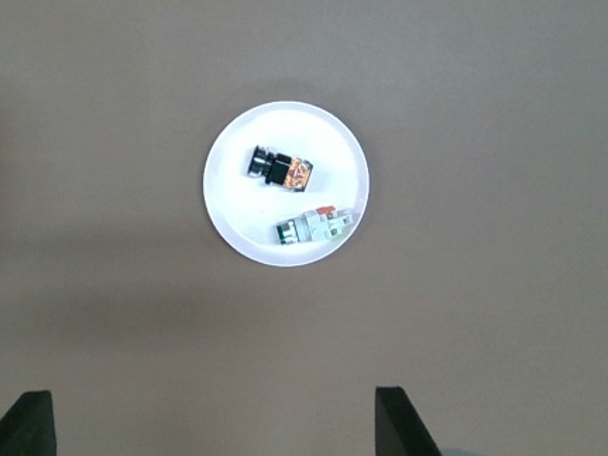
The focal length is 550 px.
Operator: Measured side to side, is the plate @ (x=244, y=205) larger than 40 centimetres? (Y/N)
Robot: N
